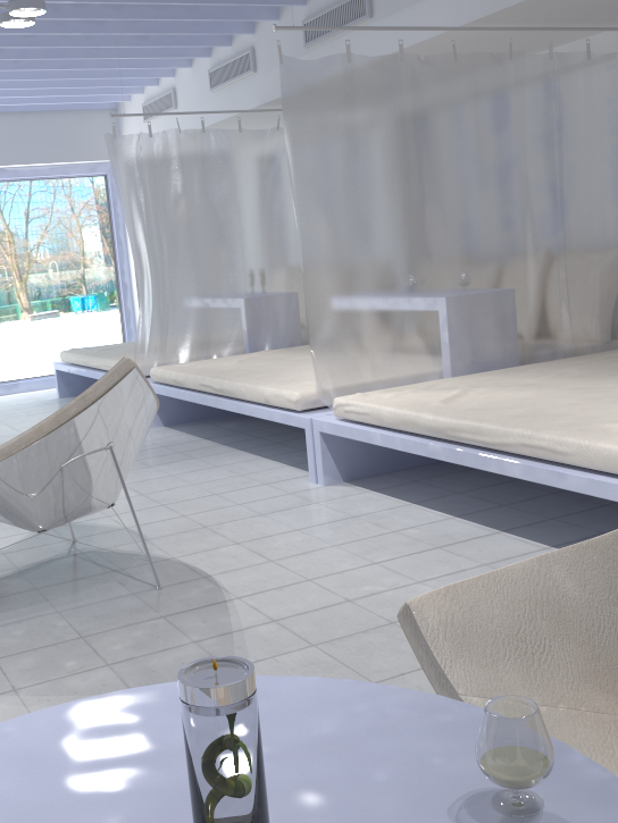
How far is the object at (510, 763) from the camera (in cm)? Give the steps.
Edge pixels: (514, 695), (514, 816)
Physical size ≈ 10.8 cm
Apparent size = 816 - 695 = 121 px
Focal length ≈ 1010 px
Distance = focal length * physical size / apparent size = 1010 * 10.8 / 121 = 90.1 cm
